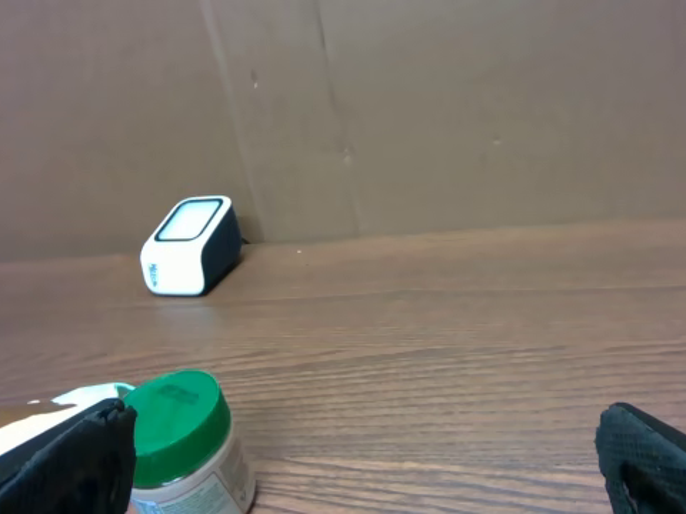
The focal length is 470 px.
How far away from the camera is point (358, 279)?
0.551m

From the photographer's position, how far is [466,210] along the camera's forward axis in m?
0.611

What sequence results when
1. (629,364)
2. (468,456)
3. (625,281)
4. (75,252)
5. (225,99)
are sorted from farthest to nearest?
(75,252) → (225,99) → (625,281) → (629,364) → (468,456)

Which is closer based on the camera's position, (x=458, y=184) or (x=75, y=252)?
(x=458, y=184)

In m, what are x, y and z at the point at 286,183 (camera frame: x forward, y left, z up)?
(0.656, 0.077, 0.103)

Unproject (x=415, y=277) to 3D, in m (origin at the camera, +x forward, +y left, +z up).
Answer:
(0.530, -0.084, -0.024)

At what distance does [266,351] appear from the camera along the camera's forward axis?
451 millimetres

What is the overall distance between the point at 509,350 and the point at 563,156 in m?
0.292

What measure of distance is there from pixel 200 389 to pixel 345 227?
1.351 feet

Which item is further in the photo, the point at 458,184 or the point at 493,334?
the point at 458,184

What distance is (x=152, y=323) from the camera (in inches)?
21.45

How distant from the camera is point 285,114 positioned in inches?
24.08

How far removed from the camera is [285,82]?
0.591 metres

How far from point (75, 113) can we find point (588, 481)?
0.764m

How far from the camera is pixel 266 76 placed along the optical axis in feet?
1.948

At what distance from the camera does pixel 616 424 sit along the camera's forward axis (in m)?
0.085

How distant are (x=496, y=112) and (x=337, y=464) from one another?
434 millimetres
